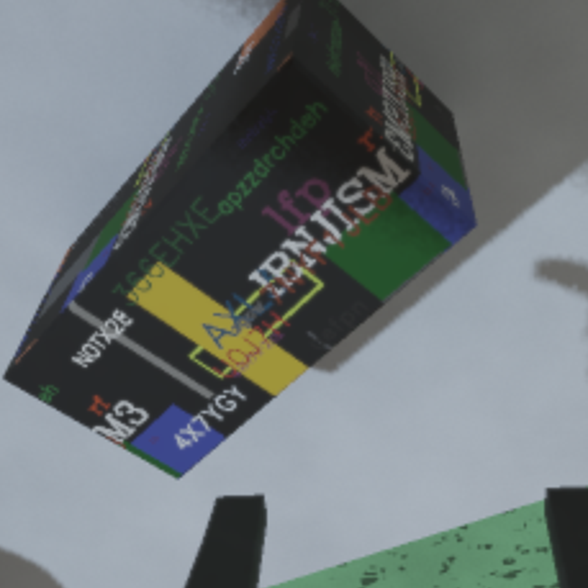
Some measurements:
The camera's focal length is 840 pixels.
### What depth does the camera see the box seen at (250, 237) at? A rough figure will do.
0.14 m

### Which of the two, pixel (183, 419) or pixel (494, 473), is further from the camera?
Pixel (494, 473)

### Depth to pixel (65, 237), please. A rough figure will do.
0.20 m

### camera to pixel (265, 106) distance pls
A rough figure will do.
0.13 m

